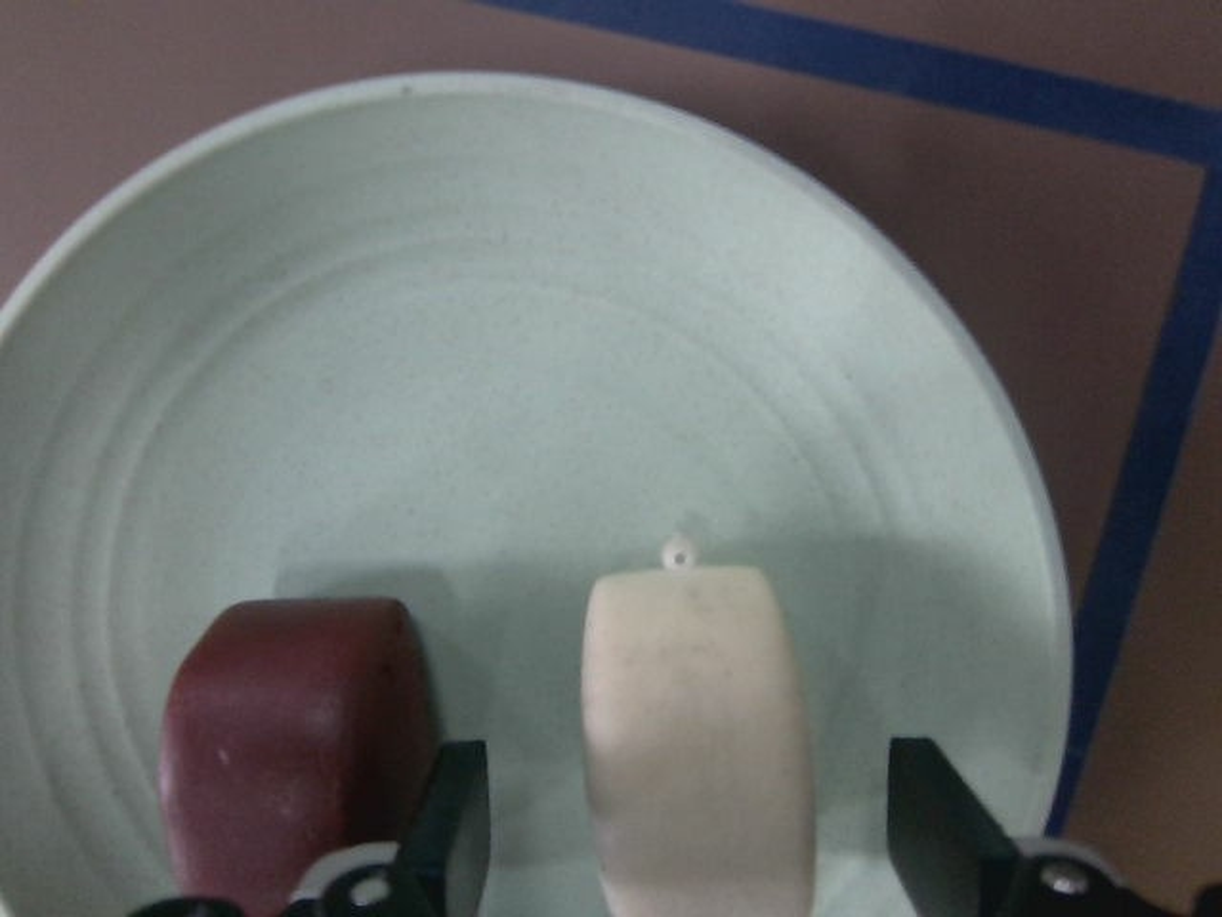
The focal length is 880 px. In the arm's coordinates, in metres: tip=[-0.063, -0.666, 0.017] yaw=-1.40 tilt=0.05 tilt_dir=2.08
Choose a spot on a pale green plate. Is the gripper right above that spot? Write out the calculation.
Pale green plate: at (476, 346)
Spot straight below the gripper: (684, 778)
Offset right in the image ≈ -0.038 m
Offset up in the image ≈ 0.079 m
Image right, in the arm's axes = (cos(yaw), sin(yaw)) = (cos(-1.40), sin(-1.40)) = (0.170, -0.985)
Image up, in the arm's axes = (-sin(yaw), cos(yaw)) = (0.985, 0.170)
Move = offset right * image right + offset up * image up = -0.038 * (0.170, -0.985) + 0.079 * (0.985, 0.170) = (0.071, 0.051) m
New position = tip + move = (-0.063, -0.666) + (0.071, 0.051) = (0.008, -0.615) m
Length of the move = sqrt(0.071^2 + 0.051^2) = 0.087 m
Lined up (within 0.02 m)? 0.087 >= 0.02, so no
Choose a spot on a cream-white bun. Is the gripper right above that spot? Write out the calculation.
Cream-white bun: at (697, 746)
Spot straight below the gripper: (684, 778)
Offset right in the image ≈ 0.001 m
Offset up in the image ≈ 0.018 m
Image right, in the arm's axes = (cos(yaw), sin(yaw)) = (cos(-1.40), sin(-1.40)) = (0.170, -0.985)
Image up, in the arm's axes = (-sin(yaw), cos(yaw)) = (0.985, 0.170)
Move = offset right * image right + offset up * image up = 0.001 * (0.170, -0.985) + 0.018 * (0.985, 0.170) = (0.018, 0.002) m
New position = tip + move = (-0.063, -0.666) + (0.018, 0.002) = (-0.045, -0.664) m
Length of the move = sqrt(0.018^2 + 0.002^2) = 0.018 m
Lined up (within 0.02 m)? 0.018 < 0.02, so yes
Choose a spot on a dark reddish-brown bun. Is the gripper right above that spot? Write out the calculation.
Dark reddish-brown bun: at (298, 736)
Spot straight below the gripper: (684, 778)
Offset right in the image ≈ -0.061 m
Offset up in the image ≈ 0.018 m
Image right, in the arm's axes = (cos(yaw), sin(yaw)) = (cos(-1.40), sin(-1.40)) = (0.170, -0.985)
Image up, in the arm's axes = (-sin(yaw), cos(yaw)) = (0.985, 0.170)
Move = offset right * image right + offset up * image up = -0.061 * (0.170, -0.985) + 0.018 * (0.985, 0.170) = (0.007, 0.063) m
New position = tip + move = (-0.063, -0.666) + (0.007, 0.063) = (-0.056, -0.603) m
Length of the move = sqrt(0.007^2 + 0.063^2) = 0.063 m
Lined up (within 0.02 m)? 0.063 >= 0.02, so no
